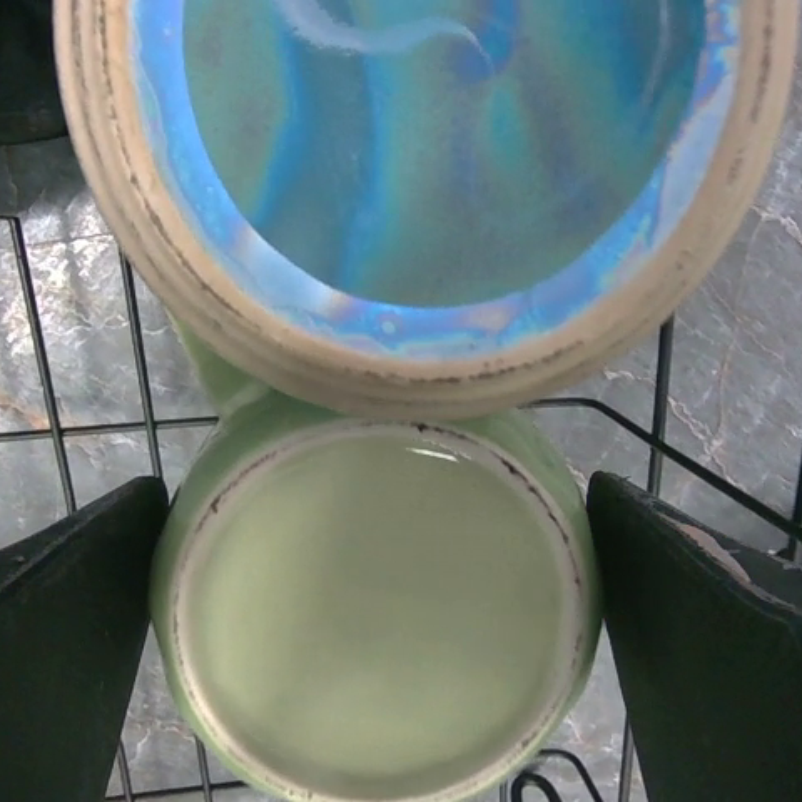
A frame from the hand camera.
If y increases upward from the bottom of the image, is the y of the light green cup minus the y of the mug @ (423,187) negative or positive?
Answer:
Negative
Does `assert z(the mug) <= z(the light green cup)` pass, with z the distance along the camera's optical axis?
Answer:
Yes
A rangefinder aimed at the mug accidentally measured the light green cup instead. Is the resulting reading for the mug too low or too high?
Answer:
Too high
